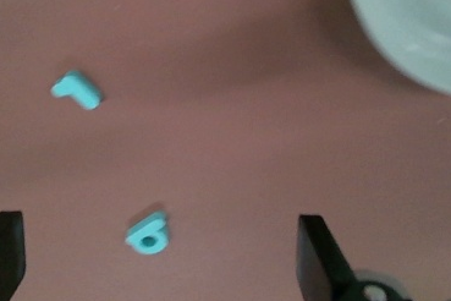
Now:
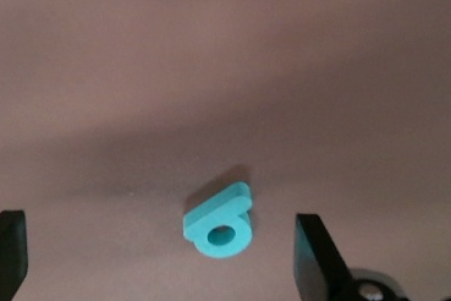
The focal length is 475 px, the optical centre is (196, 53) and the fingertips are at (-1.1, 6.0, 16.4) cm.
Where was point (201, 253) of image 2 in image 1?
[137, 252]
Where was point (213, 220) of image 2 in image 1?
[144, 232]
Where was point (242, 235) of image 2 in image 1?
[160, 241]
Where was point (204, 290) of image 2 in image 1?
[143, 273]
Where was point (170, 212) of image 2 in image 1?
[119, 227]
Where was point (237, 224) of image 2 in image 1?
[158, 235]
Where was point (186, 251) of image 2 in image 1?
[129, 250]
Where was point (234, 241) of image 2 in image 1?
[156, 245]
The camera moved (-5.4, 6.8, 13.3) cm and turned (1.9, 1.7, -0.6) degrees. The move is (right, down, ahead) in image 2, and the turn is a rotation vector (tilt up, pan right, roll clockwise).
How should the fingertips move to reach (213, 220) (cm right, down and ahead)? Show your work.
In image 1: (144, 232)
Lens distortion: small
Corrected for the turn = (144, 232) rotated by (-1.9, -1.7, 0.6) degrees = (127, 250)
Disparity in x = 127 - 213 = -86 px
Pixels from centre = 127 - 196 = -69 px
Depth = (focal length * move right - pixels from centre * move ahead) / disparity = (475 * (-5.4) - (-69) * 13.3) / (-86) = (-2565 - (-917.7)) / (-86) = -1647.3 / (-86) = 19.2 cm
Right of the camera = (x - centre x) * depth / focal length = (213 - 196) * 19.2 / 475 = 0.7 cm
Down from the camera = (y - centre y) * depth / focal length = (220 - 53) * 19.2 / 475 = 6.8 cm
Offset = (right, down, depth) - fingertips = (0.7, 6.8, 19.2) - (-1.1, 6.0, 16.4) = (1.8, 0.8, 2.8) cm
Between the fingers? no
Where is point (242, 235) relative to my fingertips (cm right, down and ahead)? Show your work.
In image 1: (160, 241)
Lens distortion: small
Corrected for the turn = (160, 241) rotated by (-1.9, -1.7, 0.6) degrees = (143, 260)
Disparity in x = 143 - 242 = -99 px
Pixels from centre = 143 - 196 = -53 px
Depth = (focal length * move right - pixels from centre * move ahead) / disparity = (475 * (-5.4) - (-53) * 13.3) / (-99) = (-2565 - (-704.9)) / (-99) = -1860.1 / (-99) = 18.8 cm
Right of the camera = (x - centre x) * depth / focal length = (242 - 196) * 18.8 / 475 = 1.8 cm
Down from the camera = (y - centre y) * depth / focal length = (235 - 53) * 18.8 / 475 = 7.2 cm
Offset = (right, down, depth) - fingertips = (1.8, 7.2, 18.8) - (-1.1, 6.0, 16.4) = (2.9, 1.2, 2.4) cm
Between the fingers? no
